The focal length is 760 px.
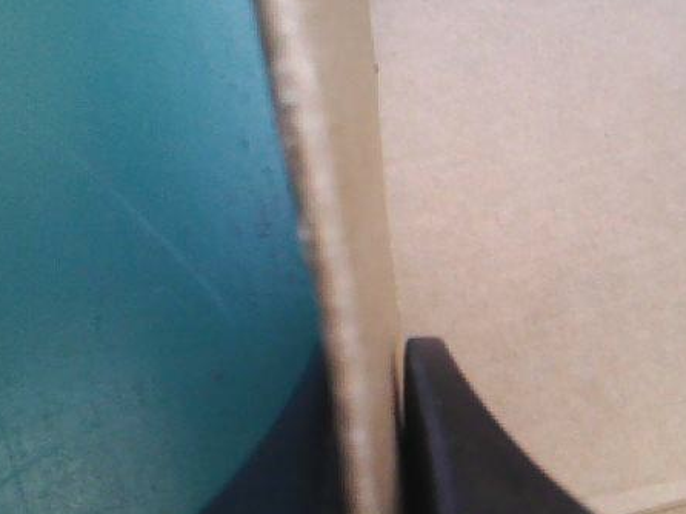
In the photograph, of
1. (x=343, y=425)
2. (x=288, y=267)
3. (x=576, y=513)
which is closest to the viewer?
(x=576, y=513)

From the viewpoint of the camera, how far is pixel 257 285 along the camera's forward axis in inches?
10.73

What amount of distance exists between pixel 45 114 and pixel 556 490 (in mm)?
247

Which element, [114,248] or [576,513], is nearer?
[576,513]

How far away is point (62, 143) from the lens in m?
0.275

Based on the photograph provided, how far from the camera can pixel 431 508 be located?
8.0cm

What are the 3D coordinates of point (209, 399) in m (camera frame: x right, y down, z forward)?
(-0.046, 0.049, 0.274)

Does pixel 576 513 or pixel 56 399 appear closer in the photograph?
pixel 576 513

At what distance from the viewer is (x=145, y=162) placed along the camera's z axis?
27.3 centimetres

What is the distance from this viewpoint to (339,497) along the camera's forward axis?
7.9 centimetres

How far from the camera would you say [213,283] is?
0.896ft

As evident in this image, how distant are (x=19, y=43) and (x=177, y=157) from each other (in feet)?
0.231

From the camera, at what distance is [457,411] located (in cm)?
9.3

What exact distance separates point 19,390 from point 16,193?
0.069 meters

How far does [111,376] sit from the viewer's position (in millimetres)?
275

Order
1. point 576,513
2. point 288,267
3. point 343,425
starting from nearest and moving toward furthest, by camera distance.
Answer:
point 576,513
point 343,425
point 288,267

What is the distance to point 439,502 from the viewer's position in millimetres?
76

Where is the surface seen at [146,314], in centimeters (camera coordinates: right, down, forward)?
(-6.9, 2.0, 27.4)

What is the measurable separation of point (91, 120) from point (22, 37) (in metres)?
0.039

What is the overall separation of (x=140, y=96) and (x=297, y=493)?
0.221 meters

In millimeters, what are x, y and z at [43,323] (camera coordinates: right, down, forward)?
(-104, 23, 275)

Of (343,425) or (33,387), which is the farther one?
(33,387)
